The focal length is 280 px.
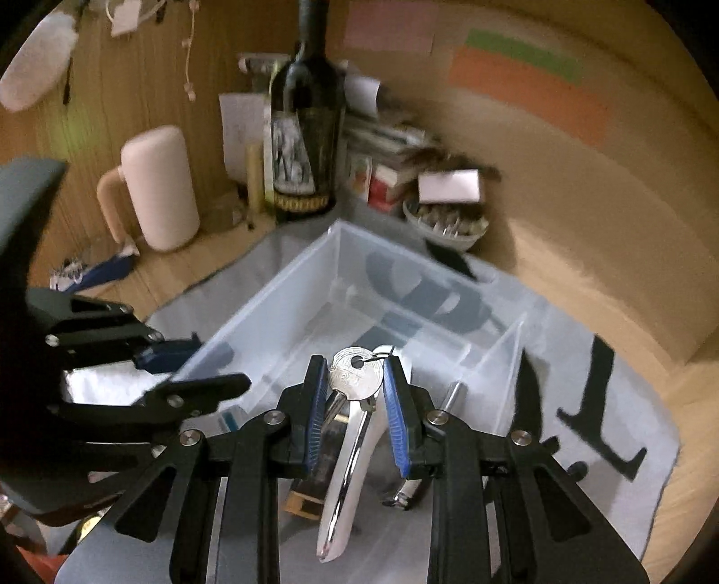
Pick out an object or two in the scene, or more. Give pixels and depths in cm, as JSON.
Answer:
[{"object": "key", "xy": [353, 377], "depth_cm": 11.7}, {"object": "shiny chrome-and-white opener", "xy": [346, 471], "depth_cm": 13.3}]

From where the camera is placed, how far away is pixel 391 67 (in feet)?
0.945

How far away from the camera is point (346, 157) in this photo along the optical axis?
293 mm

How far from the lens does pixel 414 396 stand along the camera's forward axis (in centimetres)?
9.2

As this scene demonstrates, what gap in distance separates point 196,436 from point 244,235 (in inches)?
12.30

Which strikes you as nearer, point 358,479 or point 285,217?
point 358,479

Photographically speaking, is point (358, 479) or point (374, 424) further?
point (374, 424)

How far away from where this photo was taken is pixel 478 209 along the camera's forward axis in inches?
12.50

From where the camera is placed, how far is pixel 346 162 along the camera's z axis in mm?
299

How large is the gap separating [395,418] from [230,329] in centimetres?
10.3

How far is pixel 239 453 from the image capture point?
6.1 centimetres

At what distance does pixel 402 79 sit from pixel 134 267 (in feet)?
1.447

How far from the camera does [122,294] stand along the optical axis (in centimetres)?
24.9

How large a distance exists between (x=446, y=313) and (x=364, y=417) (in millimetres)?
106

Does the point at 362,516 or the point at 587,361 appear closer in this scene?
the point at 362,516

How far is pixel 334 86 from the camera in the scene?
210mm

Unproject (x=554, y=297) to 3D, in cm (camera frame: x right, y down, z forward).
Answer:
(28.7, 0.0, 31.8)

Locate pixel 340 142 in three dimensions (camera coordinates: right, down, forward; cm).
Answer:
(-1.3, -16.8, 26.7)
